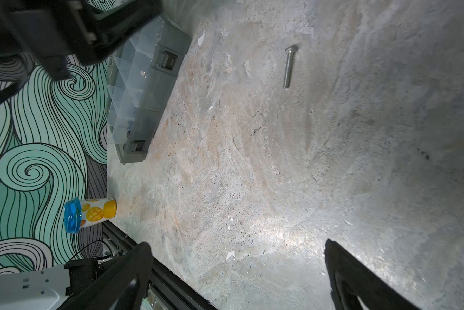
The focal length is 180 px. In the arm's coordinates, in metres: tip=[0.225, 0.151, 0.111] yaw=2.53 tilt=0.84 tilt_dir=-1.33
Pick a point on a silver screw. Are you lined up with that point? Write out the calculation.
Silver screw: pixel (290, 50)
Going straight down, the gripper lands at: (303, 210)
Error right in the picture ≈ -0.008 m
Error up in the picture ≈ 0.156 m
Picture right, in the arm's axes = (cos(yaw), sin(yaw)) = (cos(2.53), sin(2.53)) = (-0.819, 0.574)
Picture up, in the arm's axes = (-sin(yaw), cos(yaw)) = (-0.574, -0.819)
Move = error right × picture right + error up × picture up = -0.008 × (-0.819, 0.574) + 0.156 × (-0.574, -0.819) = (-0.083, -0.132) m
Goal = tip + move = (0.225, 0.151) + (-0.083, -0.132) = (0.142, 0.019) m
Distance to move = √((-0.083)² + (-0.132)²) = 0.156 m
Lined up (within 0.02 m)? 0.156 ≥ 0.02, so no
